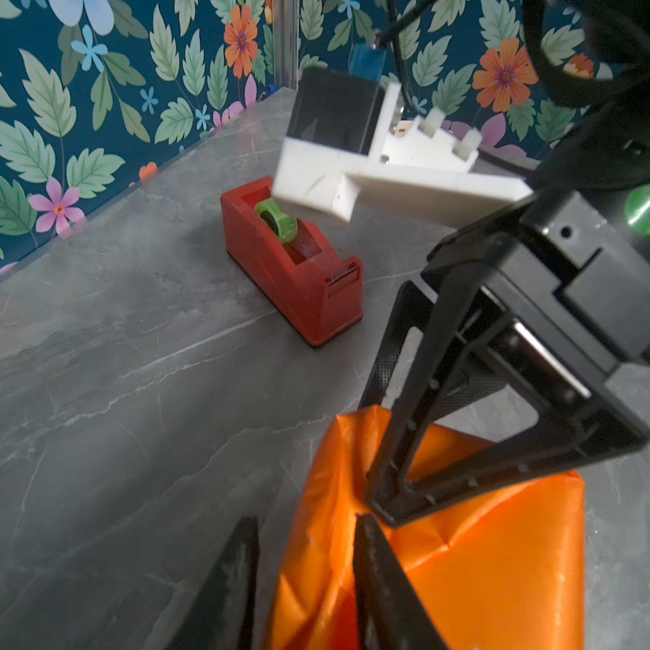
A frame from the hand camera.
How far forward along the gripper's axis does the red tape dispenser at (280, 249) sit relative to the gripper's fingertips? Answer: 0.243 meters
Give me the in-plane correction for aiming the gripper at the red tape dispenser at (280, 249). Answer: Left by 0.020 meters, then up by 0.005 meters
